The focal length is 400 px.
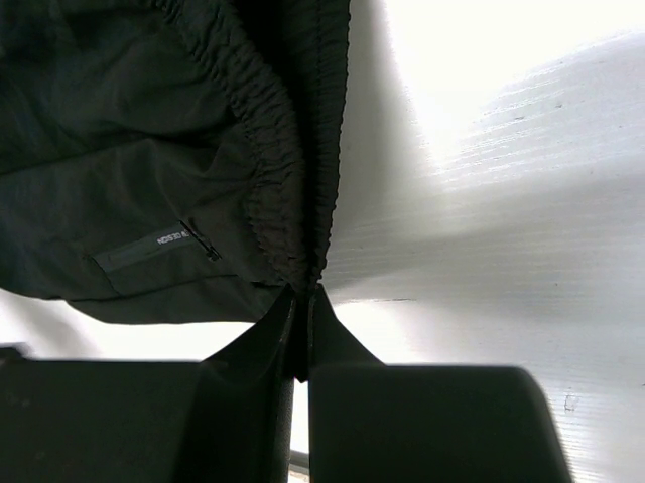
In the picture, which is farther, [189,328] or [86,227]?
[189,328]

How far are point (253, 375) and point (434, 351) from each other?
6.01 inches

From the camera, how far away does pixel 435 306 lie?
0.609 feet

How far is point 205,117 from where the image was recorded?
0.183 meters

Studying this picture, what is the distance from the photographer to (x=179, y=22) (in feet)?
0.545

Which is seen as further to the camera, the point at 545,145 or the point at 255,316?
the point at 255,316

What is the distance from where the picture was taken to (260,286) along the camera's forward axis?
0.223 meters

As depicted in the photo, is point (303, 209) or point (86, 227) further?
point (86, 227)

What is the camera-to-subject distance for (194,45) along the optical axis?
6.56 inches

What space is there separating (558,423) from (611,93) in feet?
0.500

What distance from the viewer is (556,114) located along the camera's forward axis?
12.4 cm

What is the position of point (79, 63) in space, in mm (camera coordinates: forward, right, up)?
(204, -127, 96)

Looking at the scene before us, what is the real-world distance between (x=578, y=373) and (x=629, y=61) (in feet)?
0.411

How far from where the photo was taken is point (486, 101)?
0.131 meters

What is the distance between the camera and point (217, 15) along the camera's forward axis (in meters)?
0.154

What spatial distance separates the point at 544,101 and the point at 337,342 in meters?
0.102

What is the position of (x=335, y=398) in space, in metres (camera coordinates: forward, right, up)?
(0.032, 0.001, -0.012)
